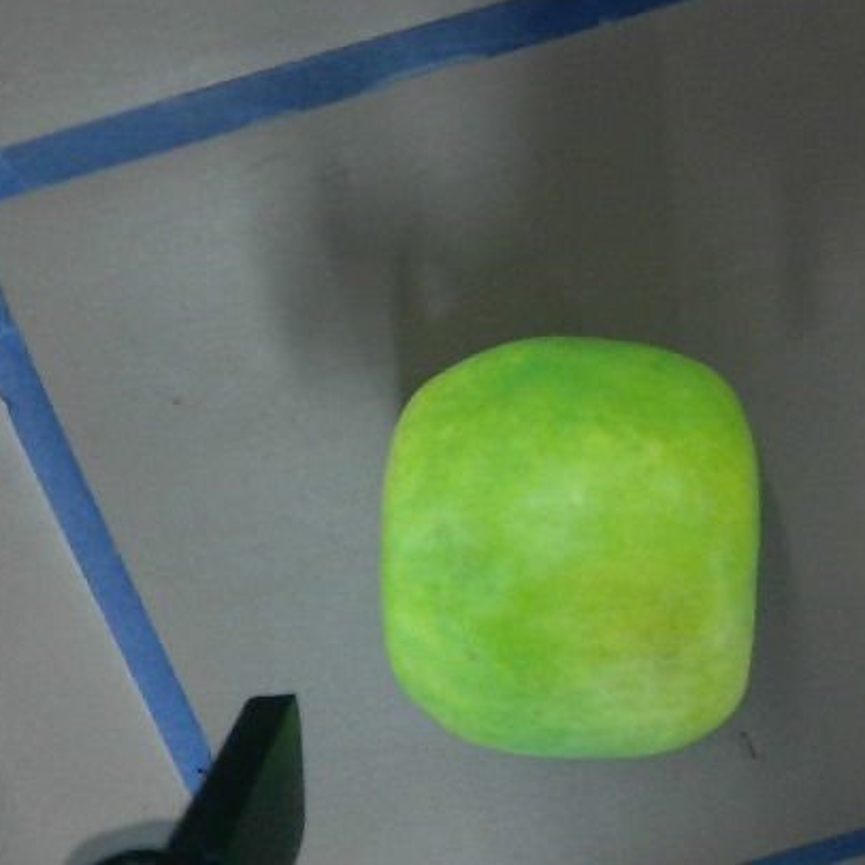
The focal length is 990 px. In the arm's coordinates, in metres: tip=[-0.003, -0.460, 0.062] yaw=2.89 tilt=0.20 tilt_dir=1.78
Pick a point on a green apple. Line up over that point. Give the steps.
Green apple: pixel (572, 525)
Where the gripper would land: (588, 681)
Offset right in the picture ≈ -0.002 m
Offset up in the picture ≈ 0.027 m
Picture right, in the arm's axes = (cos(yaw), sin(yaw)) = (cos(2.89), sin(2.89)) = (-0.969, 0.249)
Picture up, in the arm's axes = (-sin(yaw), cos(yaw)) = (-0.249, -0.969)
Move = offset right × picture right + offset up × picture up = -0.002 × (-0.969, 0.249) + 0.027 × (-0.249, -0.969) = (-0.005, -0.027) m
New position = tip + move = (-0.003, -0.460) + (-0.005, -0.027) = (-0.008, -0.487) m
Distance to move = √((-0.005)² + (-0.027)²) = 0.027 m
Already lined up (within 0.02 m)? 0.027 ≥ 0.02, so no
